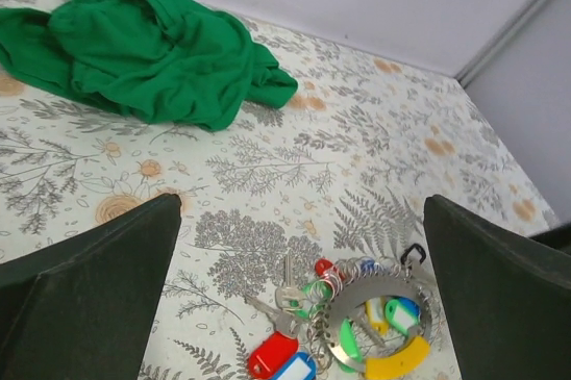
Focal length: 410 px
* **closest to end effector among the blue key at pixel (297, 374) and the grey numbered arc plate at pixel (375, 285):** the blue key
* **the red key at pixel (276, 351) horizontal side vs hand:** left
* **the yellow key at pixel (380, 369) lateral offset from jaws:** right: 6 centimetres
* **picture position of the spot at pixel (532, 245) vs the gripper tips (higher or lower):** lower
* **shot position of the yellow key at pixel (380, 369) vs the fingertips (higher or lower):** lower
